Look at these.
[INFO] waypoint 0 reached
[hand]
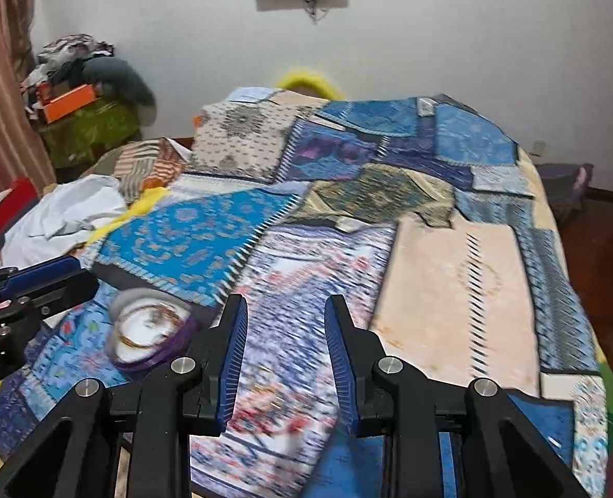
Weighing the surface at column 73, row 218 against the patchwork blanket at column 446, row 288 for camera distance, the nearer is the patchwork blanket at column 446, row 288.
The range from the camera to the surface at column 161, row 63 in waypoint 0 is 138.3 centimeters.
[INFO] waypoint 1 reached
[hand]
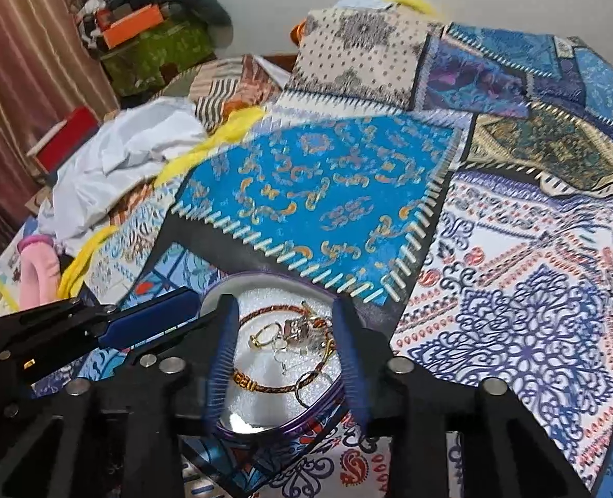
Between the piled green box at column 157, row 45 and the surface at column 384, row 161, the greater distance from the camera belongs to the piled green box at column 157, row 45.
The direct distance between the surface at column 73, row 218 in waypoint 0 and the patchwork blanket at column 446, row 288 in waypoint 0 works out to 87.7 centimeters.
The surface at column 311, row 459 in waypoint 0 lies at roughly 17.2 centimeters from the camera.
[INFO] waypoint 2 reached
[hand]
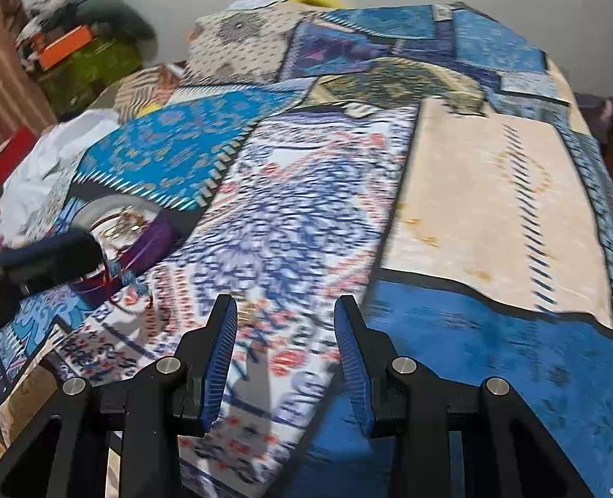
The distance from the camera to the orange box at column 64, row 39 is 89.7 centimeters.
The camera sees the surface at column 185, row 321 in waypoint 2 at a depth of 16.1 centimeters.
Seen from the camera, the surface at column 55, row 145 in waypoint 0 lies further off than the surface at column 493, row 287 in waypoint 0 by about 97.8 centimeters.
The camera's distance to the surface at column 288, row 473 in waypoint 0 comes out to 16.2 centimeters.
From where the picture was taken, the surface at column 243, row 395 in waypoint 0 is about 22.0 centimeters away.
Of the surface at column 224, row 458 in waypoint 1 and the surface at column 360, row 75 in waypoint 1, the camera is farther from the surface at column 360, row 75 in waypoint 1.
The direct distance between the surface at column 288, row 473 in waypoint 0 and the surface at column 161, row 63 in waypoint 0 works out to 183.1 centimeters.
